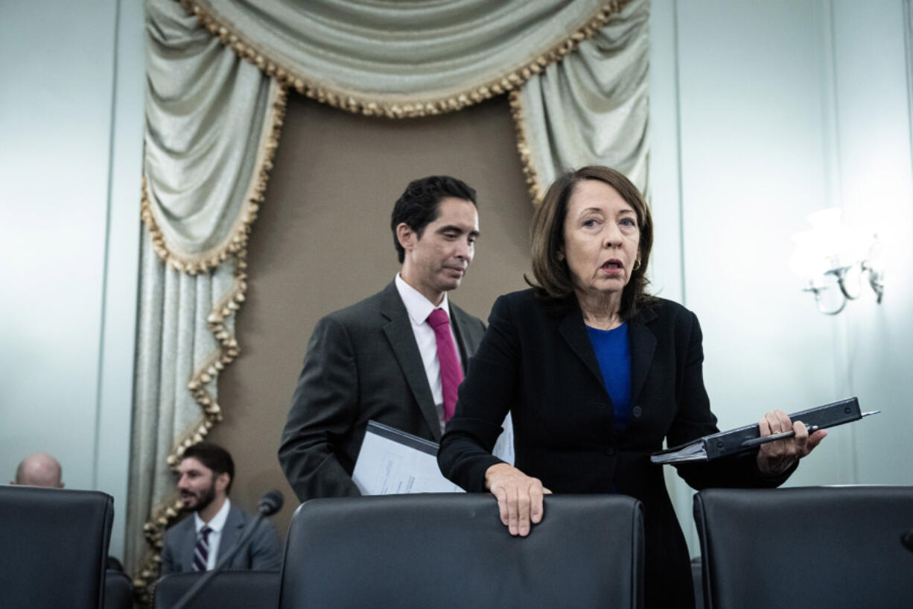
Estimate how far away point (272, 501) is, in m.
1.903
